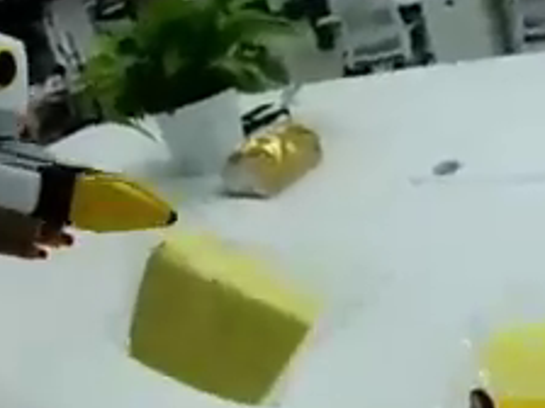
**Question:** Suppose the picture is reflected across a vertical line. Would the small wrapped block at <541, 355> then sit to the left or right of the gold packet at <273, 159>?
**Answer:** left

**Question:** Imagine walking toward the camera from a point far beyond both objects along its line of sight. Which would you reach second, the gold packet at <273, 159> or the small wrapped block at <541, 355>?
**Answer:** the small wrapped block

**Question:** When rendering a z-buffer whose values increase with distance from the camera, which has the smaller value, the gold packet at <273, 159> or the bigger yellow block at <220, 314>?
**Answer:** the bigger yellow block

